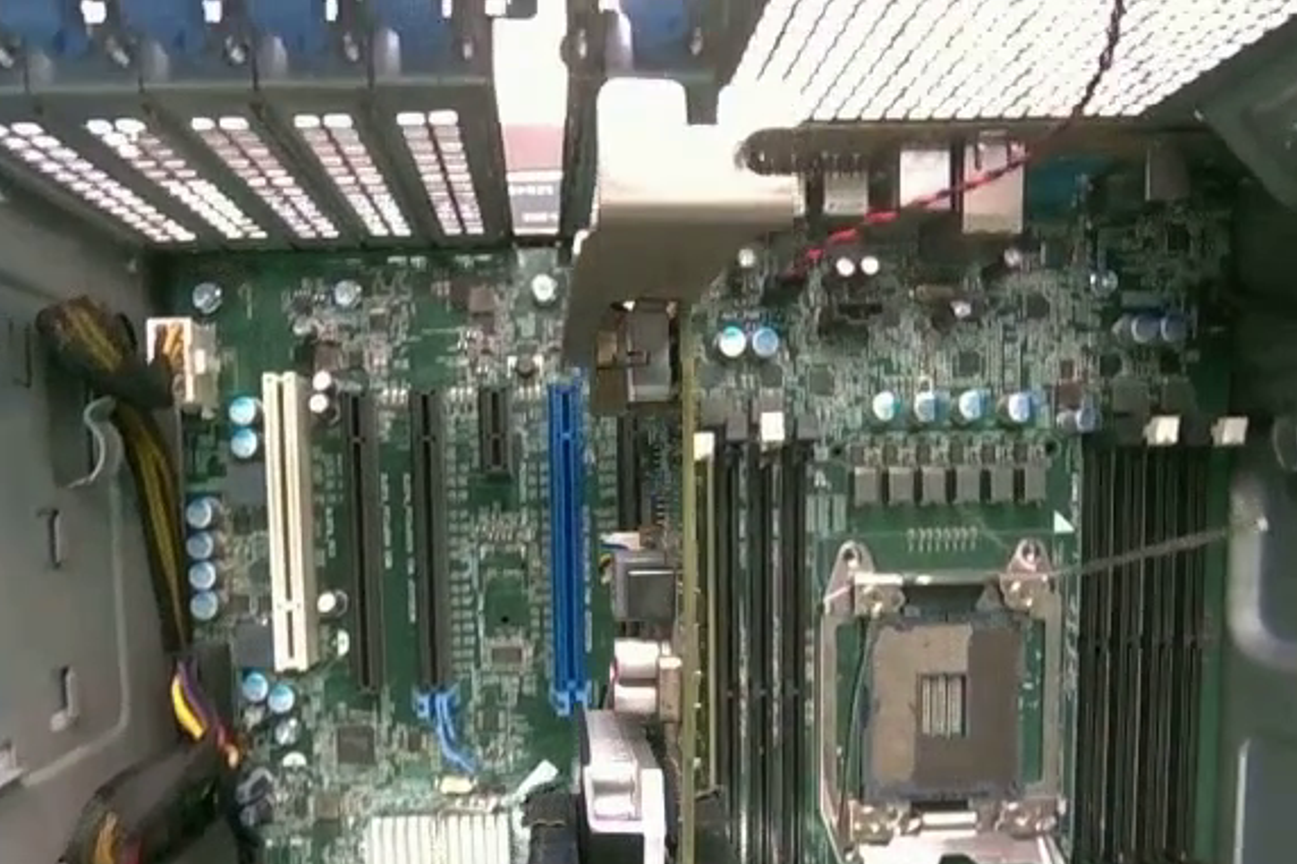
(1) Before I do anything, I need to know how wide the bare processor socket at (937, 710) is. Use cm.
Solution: 7.7 cm.
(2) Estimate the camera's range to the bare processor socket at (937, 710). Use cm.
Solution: 27.7 cm.
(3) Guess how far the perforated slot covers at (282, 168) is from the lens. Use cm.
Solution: 19.8 cm.
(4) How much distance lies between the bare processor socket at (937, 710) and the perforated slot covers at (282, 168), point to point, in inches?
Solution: 9.4 in.
